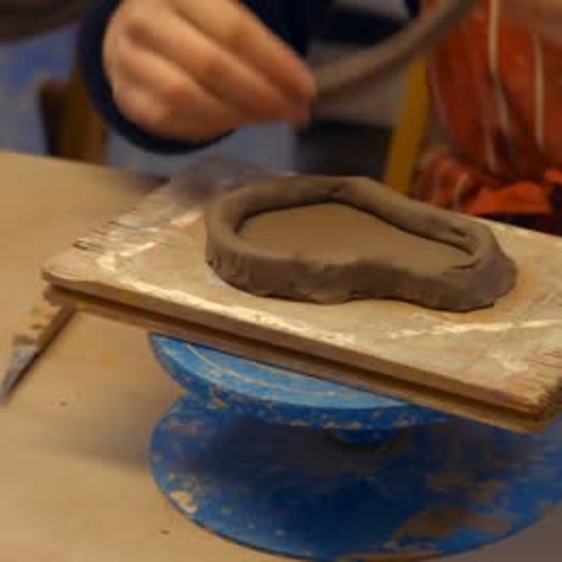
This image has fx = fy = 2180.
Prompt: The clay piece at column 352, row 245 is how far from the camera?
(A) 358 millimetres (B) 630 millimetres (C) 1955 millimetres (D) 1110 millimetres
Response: (D)

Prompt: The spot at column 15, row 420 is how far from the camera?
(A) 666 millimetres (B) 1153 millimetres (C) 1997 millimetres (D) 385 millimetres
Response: (B)

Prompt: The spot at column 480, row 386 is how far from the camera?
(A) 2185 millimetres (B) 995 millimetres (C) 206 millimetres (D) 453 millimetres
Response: (B)

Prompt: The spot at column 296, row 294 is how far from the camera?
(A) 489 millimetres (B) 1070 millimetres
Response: (B)

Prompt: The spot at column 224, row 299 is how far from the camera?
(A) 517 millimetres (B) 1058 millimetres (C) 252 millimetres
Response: (B)

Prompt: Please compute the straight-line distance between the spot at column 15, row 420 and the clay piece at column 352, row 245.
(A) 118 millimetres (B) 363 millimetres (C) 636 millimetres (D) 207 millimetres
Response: (D)

